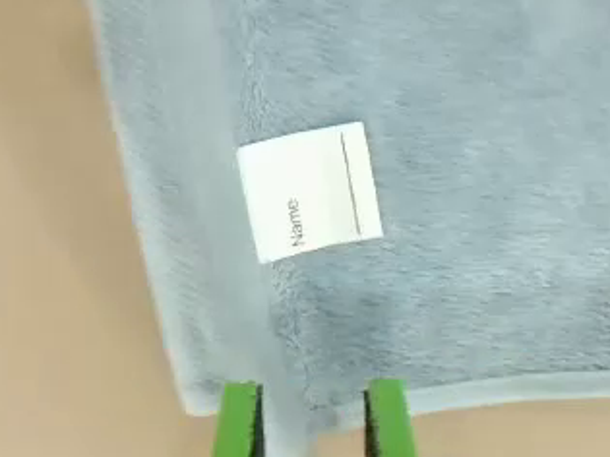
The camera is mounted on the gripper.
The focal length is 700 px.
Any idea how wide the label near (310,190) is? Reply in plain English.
The real-world width of the label near (310,190) is close to 3.5 cm.
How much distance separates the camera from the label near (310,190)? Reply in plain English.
Judging by eye, the label near (310,190) is 18.8 cm from the camera.
